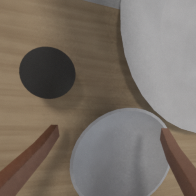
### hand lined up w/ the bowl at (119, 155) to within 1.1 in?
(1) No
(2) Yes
1

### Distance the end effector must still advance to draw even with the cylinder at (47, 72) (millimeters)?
8 mm

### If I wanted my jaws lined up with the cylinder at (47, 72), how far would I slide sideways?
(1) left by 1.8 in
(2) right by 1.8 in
1

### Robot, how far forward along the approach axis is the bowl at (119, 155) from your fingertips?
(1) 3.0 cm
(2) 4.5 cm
2

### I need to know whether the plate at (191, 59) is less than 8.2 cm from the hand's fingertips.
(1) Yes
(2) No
2

